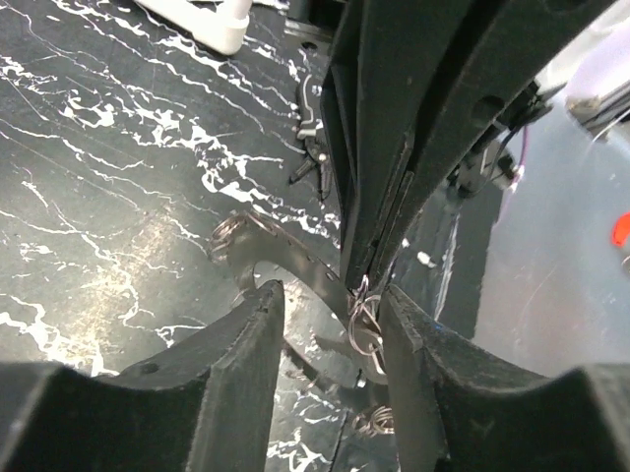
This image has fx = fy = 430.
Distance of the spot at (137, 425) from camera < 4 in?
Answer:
yep
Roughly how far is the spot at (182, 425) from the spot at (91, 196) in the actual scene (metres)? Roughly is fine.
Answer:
0.36 m
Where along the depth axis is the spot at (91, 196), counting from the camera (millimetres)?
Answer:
363 mm
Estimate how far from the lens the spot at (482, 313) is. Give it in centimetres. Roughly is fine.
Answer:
49 cm
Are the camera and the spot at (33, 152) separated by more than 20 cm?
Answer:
yep
